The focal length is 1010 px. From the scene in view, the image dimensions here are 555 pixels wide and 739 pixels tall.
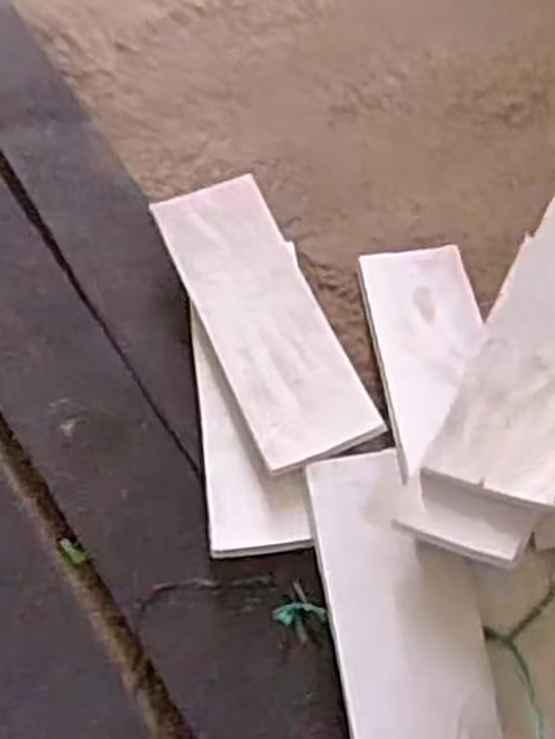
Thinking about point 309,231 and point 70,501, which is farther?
point 309,231

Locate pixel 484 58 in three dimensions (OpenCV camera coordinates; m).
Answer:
(0.232, -0.349, 1.122)

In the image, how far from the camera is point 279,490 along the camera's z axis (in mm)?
787

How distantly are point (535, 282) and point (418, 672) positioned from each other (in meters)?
0.327

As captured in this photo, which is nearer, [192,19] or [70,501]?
[70,501]

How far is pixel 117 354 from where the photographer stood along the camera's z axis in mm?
873

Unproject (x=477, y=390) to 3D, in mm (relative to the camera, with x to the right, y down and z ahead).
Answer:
(155, 16, 778)

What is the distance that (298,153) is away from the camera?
1057mm

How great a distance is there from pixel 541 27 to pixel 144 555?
2.468ft

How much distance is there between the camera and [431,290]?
88.0 cm

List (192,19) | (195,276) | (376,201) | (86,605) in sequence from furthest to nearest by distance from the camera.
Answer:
(192,19)
(376,201)
(195,276)
(86,605)

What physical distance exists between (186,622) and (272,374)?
0.212 m

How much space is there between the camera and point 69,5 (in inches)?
45.01

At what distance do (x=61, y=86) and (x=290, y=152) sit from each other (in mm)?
252

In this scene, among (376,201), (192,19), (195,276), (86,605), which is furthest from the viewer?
(192,19)

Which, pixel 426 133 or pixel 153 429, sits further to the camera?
pixel 426 133

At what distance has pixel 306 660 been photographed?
73.5cm

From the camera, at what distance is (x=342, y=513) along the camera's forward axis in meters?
0.772

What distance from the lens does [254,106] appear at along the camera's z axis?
1.082m

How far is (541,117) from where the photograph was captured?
1060 millimetres

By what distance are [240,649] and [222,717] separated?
49 mm

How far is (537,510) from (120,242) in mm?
458

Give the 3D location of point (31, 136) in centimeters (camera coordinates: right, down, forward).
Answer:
(-25.3, -24.1, 104.8)
